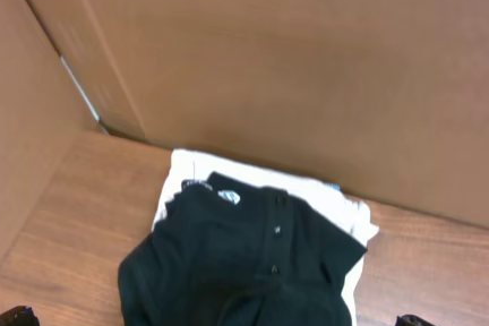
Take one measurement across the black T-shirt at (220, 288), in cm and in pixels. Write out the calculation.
True span ≈ 22.9 cm
Edges: (119, 280), (340, 298)
Span in pixels = √((340 − 119)² + (298 − 280)²) = 222 px
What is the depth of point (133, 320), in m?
0.376
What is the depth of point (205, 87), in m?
0.443
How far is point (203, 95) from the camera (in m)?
0.457
